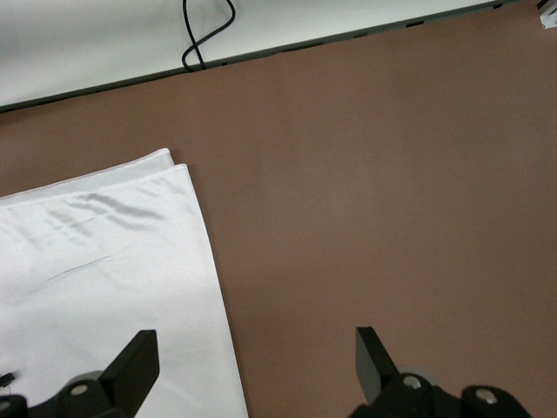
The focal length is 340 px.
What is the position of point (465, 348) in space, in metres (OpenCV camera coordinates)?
(0.341, 0.255, 0.616)

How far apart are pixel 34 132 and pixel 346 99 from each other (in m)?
0.617

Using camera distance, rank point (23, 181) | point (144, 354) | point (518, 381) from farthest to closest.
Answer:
1. point (23, 181)
2. point (518, 381)
3. point (144, 354)

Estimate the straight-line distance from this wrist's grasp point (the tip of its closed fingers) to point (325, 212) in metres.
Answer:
0.486

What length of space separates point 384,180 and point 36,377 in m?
0.749

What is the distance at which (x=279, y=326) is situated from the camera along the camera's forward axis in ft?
2.053

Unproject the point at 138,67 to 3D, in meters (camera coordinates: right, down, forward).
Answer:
(-0.282, -0.284, 0.664)

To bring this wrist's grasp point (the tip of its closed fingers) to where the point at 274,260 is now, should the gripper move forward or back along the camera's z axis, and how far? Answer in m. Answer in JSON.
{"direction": "forward", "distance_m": 0.470}

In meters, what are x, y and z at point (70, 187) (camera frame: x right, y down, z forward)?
(-0.406, -0.044, 0.645)

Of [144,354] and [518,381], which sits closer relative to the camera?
[144,354]

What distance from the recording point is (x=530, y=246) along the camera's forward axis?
62.5cm

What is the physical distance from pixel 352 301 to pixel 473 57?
52.8 centimetres

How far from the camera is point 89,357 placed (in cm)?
62.3

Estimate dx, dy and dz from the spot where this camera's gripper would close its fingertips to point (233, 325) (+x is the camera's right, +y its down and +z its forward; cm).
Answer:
(-7.7, 15.5, 46.4)

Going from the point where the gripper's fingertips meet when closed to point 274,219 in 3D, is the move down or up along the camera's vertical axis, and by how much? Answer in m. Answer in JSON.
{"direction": "up", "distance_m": 0.043}

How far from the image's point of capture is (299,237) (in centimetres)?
63.5

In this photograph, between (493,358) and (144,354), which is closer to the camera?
(144,354)

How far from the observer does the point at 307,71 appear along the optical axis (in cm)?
65.5

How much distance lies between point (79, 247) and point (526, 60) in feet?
3.063

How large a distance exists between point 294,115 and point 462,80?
1.093 feet

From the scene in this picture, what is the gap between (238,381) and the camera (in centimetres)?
61.7

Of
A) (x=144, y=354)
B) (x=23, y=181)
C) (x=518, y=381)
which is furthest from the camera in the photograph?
(x=23, y=181)

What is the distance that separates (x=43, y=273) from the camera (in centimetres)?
63.5

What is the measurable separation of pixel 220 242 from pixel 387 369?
54.4 centimetres

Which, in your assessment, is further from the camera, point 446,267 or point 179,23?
point 179,23

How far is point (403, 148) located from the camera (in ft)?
2.106

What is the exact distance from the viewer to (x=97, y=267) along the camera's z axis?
2.081ft
